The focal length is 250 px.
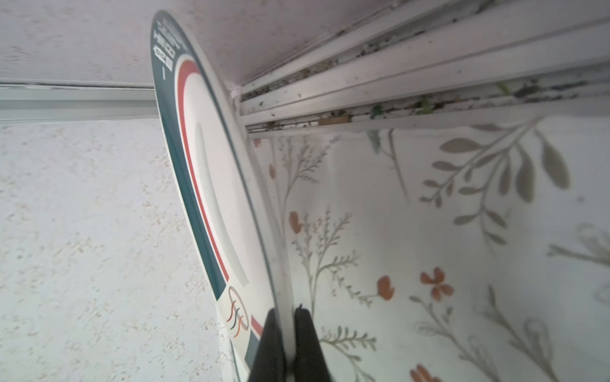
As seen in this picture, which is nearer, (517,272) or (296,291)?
(517,272)

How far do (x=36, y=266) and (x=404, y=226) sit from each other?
42.0 centimetres

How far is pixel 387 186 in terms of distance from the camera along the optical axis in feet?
0.372

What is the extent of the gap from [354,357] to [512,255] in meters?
0.106

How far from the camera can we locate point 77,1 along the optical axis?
11.9 centimetres

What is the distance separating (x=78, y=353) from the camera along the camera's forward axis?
0.333 metres

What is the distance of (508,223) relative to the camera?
0.081 metres

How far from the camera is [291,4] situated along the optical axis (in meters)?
0.140

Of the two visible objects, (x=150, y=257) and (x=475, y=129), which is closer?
(x=475, y=129)

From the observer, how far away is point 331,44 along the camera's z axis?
0.184 m

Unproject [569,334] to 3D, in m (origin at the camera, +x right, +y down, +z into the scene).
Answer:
(0.072, 0.036, 0.075)

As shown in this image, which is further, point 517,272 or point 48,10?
point 48,10

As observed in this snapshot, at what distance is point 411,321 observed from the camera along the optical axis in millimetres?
116

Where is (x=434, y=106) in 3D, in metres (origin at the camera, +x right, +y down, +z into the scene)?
(0.059, -0.037, 0.118)

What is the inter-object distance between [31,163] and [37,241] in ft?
0.288

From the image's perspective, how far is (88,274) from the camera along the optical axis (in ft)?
1.071

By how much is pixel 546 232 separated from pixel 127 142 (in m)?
0.409
